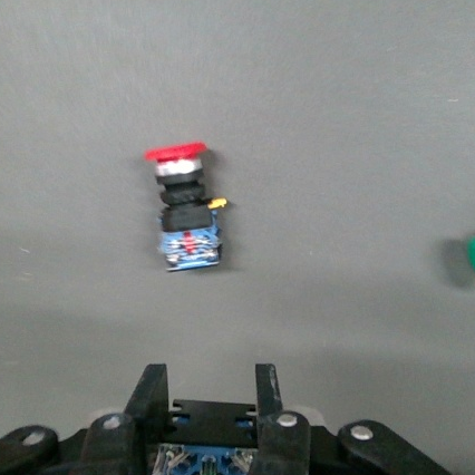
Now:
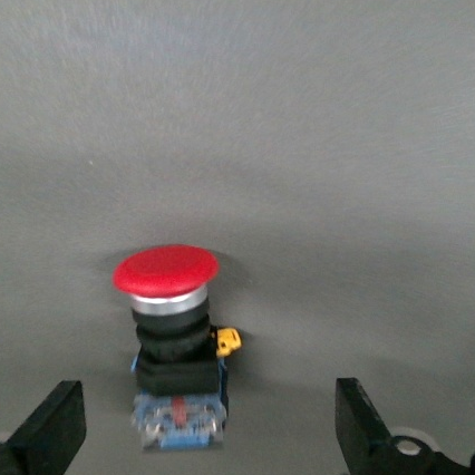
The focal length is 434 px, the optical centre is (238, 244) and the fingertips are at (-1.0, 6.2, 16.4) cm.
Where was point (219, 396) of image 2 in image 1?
[214, 231]
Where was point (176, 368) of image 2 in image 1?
[184, 210]
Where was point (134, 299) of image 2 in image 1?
[156, 167]
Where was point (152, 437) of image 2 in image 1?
[173, 261]
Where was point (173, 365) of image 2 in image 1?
[182, 208]
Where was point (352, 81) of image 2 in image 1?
[283, 32]
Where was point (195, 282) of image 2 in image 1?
[192, 153]
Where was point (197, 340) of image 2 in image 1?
[196, 193]
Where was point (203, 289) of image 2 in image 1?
[199, 162]
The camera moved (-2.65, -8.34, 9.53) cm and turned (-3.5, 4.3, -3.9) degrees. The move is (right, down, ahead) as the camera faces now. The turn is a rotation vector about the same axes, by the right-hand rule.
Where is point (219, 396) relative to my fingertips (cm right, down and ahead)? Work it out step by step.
In image 1: (214, 231)
Lens distortion: small
With the camera's turn undone = (214, 231) rotated by (3.5, -4.3, 3.9) degrees = (183, 201)
Shift in y = 201 − 396 = -195 px
Pixels from centre = 201 − 244 = -43 px
Depth = (focal length × move down − pixels from centre × move ahead) ÷ shift = (434 × (-8.34) − (-43) × 9.53) ÷ (-195) = (-3619.56 − (-409.79)) ÷ (-195) = -3209.77 ÷ (-195) = 16.5 cm
Right of the camera = (x − centre x) × depth ÷ focal length = (219 − 238) × 16.5 ÷ 434 = -0.7 cm
Down from the camera = (y − centre y) × depth ÷ focal length = (396 − 244) × 16.5 ÷ 434 = 5.8 cm
From the fingertips = (right, down, depth) − fingertips = (-0.7, 5.8, 16.5) − (-1.0, 6.2, 16.4) = (0.3, -0.4, 0.1) cm
Between the fingers? yes
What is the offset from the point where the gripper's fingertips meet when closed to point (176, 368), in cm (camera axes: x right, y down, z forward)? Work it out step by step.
In image 1: (184, 210)
Lens distortion: small
With the camera's turn undone = (184, 210) rotated by (3.5, -4.3, 3.9) degrees = (153, 178)
Shift in y = 178 − 368 = -190 px
Pixels from centre = 178 − 244 = -66 px
Depth = (focal length × move down − pixels from centre × move ahead) ÷ shift = (434 × (-8.34) − (-66) × 9.53) ÷ (-190) = (-3619.56 − (-628.98)) ÷ (-190) = -2990.58 ÷ (-190) = 15.7 cm
Right of the camera = (x − centre x) × depth ÷ focal length = (176 − 238) × 15.7 ÷ 434 = -2.2 cm
Down from the camera = (y − centre y) × depth ÷ focal length = (368 − 244) × 15.7 ÷ 434 = 4.5 cm
From the fingertips = (right, down, depth) − fingertips = (-2.2, 4.5, 15.7) − (-1.0, 6.2, 16.4) = (-1.2, -1.7, -0.7) cm
Between the fingers? maybe
